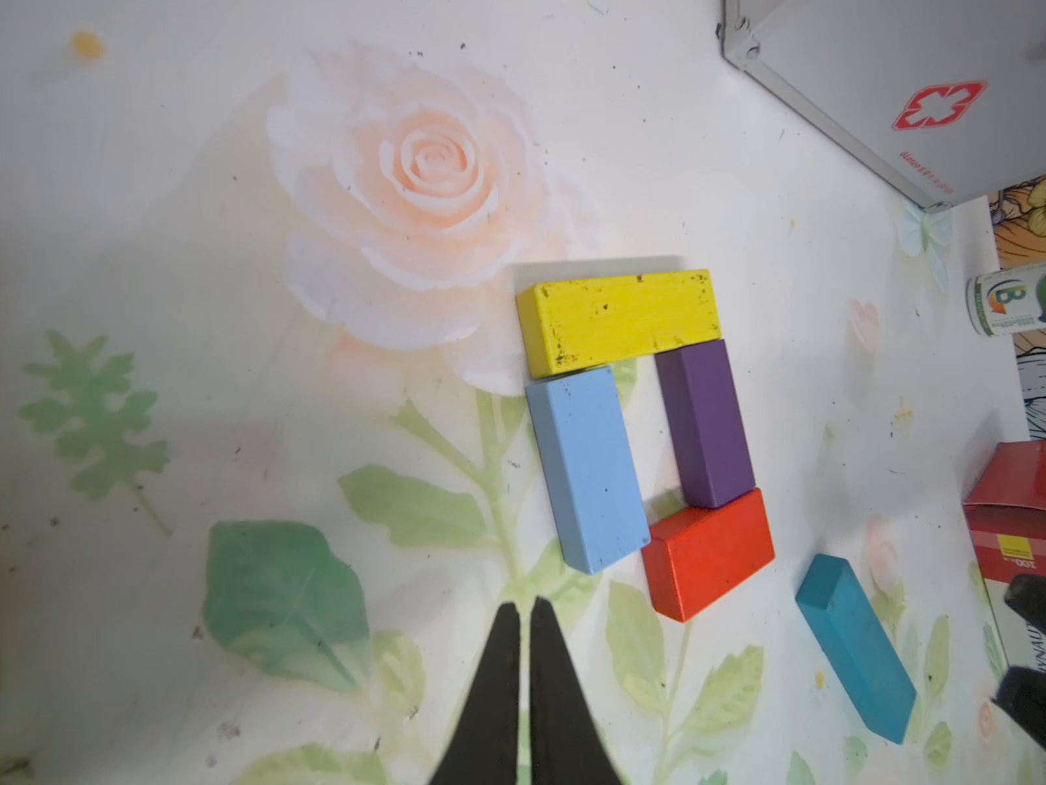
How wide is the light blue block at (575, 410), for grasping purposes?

~32 mm

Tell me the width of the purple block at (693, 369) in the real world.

~31 mm

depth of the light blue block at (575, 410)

~148 mm

